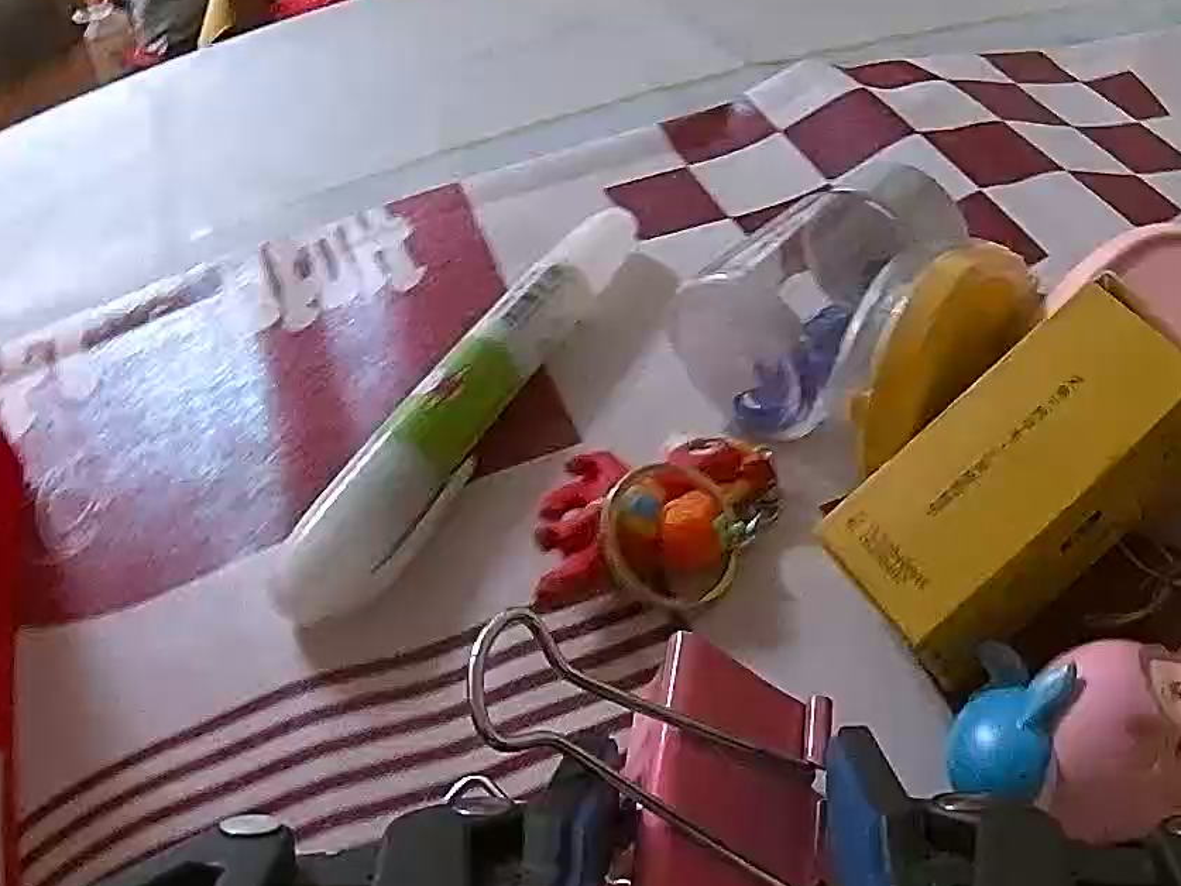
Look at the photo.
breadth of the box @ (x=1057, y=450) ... 0.037 meters
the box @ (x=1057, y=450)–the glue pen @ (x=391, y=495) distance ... 0.130 meters
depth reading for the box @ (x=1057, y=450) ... 0.169 meters
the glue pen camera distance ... 0.210 meters
